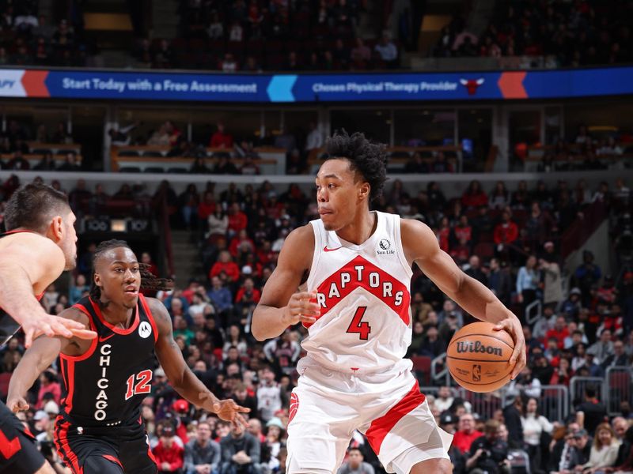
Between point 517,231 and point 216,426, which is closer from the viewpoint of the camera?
point 216,426

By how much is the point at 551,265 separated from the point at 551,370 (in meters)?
3.87

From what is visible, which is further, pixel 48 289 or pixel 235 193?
pixel 235 193

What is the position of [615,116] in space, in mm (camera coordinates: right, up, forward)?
(8112, 3277, 26672)

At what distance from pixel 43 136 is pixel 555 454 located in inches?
665

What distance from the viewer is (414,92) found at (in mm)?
25453

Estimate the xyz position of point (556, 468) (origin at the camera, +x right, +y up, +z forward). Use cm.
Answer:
(325, -314, 1328)

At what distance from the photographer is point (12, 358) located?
15328 mm

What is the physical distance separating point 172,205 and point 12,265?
19.4 metres

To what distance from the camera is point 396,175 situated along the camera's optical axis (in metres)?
25.2

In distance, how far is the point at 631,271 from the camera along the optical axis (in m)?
20.2

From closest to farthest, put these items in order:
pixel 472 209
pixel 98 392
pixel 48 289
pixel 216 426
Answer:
pixel 98 392 → pixel 216 426 → pixel 48 289 → pixel 472 209

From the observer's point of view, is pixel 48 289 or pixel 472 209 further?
pixel 472 209

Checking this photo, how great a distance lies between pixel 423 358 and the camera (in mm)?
15664

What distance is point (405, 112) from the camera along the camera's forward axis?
2753cm

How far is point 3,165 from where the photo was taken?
78.8ft

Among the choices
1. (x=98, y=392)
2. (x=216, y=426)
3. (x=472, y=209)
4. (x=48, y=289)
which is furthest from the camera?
(x=472, y=209)

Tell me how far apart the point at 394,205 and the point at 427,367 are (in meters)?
7.25

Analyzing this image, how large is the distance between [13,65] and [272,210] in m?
7.85

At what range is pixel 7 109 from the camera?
2612cm

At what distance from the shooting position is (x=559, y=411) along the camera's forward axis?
1480cm

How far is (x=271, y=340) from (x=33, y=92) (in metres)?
11.7

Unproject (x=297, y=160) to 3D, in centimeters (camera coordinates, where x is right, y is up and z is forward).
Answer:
(-49, 201, 2581)
